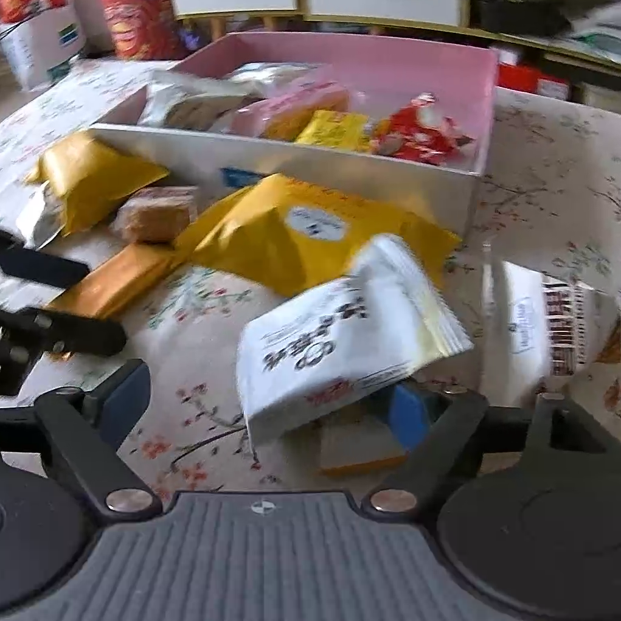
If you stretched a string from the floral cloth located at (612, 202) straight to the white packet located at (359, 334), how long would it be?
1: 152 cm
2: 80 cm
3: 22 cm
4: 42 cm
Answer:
3
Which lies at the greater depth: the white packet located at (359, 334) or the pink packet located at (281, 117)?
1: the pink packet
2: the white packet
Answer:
1
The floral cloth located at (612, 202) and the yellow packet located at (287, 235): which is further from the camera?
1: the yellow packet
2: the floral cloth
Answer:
2
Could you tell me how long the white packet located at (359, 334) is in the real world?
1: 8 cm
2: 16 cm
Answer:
1
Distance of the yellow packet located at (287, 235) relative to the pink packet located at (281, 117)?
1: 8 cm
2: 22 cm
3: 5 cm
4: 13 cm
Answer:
4
